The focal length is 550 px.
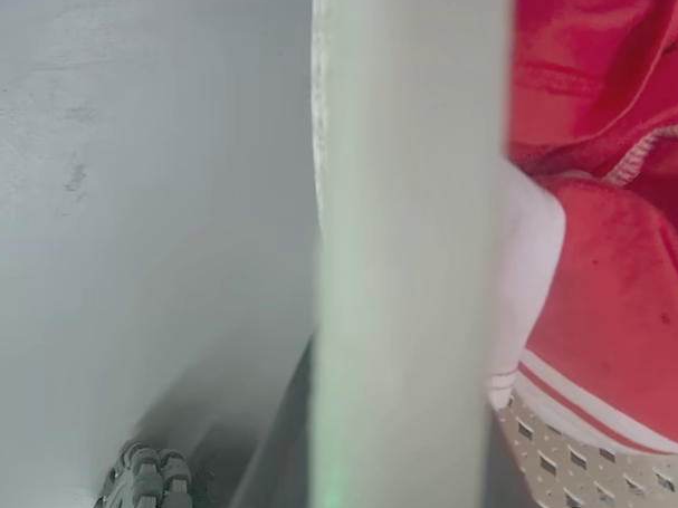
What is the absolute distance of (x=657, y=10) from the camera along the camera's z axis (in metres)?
0.138

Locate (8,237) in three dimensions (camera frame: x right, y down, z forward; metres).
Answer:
(-0.131, -0.007, 0.232)

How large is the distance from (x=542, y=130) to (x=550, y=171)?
0.013 meters

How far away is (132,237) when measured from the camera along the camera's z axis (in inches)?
9.43

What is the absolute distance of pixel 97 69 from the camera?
0.204m

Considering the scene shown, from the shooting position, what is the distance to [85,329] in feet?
0.853

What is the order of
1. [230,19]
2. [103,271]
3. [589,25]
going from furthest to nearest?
[103,271] > [230,19] > [589,25]

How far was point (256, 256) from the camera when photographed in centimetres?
25.2

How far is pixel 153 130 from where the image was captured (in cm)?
21.7

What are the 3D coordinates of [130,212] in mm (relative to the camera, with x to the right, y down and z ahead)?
(-84, -17, 233)

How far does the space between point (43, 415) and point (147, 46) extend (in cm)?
18.9

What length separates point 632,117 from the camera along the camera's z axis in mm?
148

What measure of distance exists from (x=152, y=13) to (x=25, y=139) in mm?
67

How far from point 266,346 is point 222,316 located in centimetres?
2.8

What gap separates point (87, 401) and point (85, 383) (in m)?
0.012

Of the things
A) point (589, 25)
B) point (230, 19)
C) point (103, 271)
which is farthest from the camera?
point (103, 271)

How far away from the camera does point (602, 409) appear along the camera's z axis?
0.151 metres

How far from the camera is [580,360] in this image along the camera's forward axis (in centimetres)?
14.7

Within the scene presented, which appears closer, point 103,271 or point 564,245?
point 564,245

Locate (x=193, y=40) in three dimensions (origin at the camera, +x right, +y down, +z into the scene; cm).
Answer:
(-5.1, -7.6, 20.1)

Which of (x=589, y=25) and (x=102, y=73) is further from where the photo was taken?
(x=102, y=73)

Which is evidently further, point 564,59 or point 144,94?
point 144,94

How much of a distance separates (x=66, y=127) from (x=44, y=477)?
19.4 centimetres
